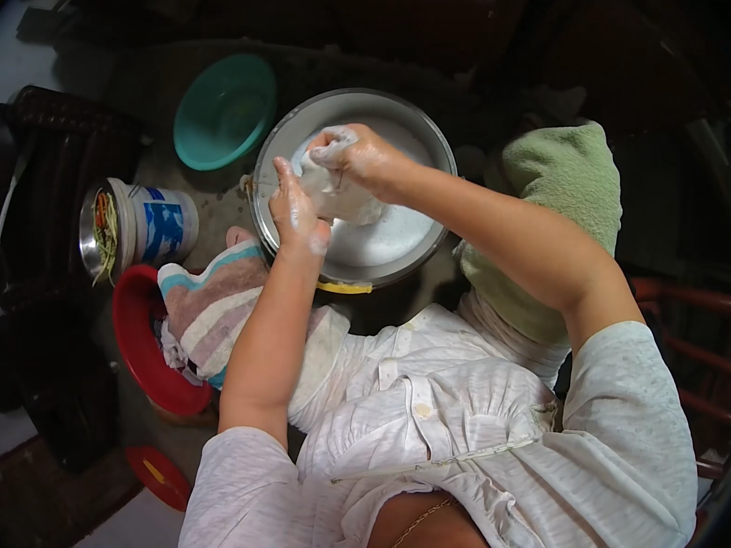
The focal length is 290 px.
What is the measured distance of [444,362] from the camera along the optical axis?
0.307m

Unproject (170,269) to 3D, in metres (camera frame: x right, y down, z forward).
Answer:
(-0.304, -0.007, 0.370)

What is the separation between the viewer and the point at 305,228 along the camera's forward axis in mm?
311

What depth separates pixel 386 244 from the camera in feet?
1.692

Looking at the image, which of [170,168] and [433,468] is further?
[170,168]

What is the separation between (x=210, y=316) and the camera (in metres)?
0.332

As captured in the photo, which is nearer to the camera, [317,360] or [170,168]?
[317,360]

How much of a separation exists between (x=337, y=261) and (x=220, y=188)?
0.529 m

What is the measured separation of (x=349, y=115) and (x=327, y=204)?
0.894 feet

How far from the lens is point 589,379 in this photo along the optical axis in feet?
0.471

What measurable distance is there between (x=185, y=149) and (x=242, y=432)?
82.5 cm

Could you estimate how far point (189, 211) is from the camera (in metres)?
0.775

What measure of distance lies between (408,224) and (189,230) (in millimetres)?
690

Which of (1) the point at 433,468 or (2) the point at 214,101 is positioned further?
(2) the point at 214,101

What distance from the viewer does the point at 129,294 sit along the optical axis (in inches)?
21.54

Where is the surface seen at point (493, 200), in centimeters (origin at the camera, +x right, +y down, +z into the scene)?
(11.7, -6.6, 23.5)

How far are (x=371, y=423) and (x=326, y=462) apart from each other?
5.9 centimetres

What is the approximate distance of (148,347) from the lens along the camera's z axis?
23.46 inches

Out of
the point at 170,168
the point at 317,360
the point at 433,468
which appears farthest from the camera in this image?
the point at 170,168

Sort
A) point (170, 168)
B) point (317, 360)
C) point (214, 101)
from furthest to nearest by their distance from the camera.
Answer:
point (170, 168), point (214, 101), point (317, 360)

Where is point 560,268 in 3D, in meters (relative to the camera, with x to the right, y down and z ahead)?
(0.169, -0.005, 0.206)

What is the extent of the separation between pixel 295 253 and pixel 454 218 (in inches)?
6.73

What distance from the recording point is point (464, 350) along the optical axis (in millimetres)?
326
